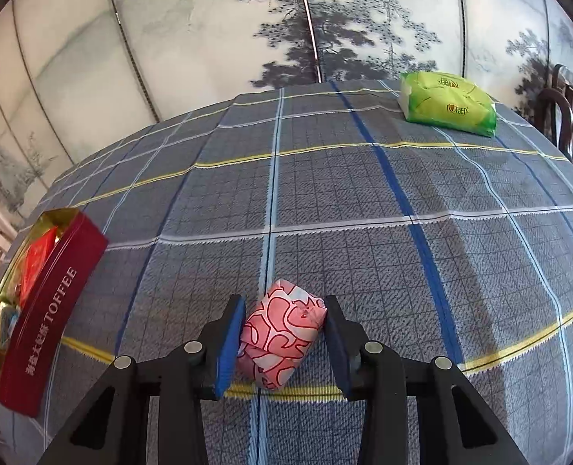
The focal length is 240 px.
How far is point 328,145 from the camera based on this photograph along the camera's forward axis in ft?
0.81

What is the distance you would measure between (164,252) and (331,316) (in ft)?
0.49

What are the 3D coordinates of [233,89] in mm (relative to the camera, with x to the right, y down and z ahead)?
(-144, -393, 569)

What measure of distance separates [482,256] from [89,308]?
31.9cm

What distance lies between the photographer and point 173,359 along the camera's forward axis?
2.59 inches

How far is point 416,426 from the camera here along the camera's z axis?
0.07m

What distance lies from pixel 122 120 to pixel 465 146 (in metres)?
0.89

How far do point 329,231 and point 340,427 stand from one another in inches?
4.89

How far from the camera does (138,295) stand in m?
0.16

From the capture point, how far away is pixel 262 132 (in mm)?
298

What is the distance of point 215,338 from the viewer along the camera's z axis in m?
0.08

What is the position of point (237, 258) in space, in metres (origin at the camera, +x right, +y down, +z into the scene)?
(-0.034, 0.018, 0.165)

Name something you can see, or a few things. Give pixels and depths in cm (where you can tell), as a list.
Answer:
- green tissue pack (448, 103): 21.7 cm
- toffee tin (51, 314)
- pink-wrapped snack (281, 340): 9.8 cm
- checked-cloth table (359, 216): 17.1 cm

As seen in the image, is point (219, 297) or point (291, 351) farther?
point (219, 297)

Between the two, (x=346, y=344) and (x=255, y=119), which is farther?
(x=255, y=119)

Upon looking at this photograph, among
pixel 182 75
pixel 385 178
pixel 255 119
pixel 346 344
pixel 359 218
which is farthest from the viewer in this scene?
pixel 182 75

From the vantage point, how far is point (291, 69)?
52.6cm

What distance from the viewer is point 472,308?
4.17 inches
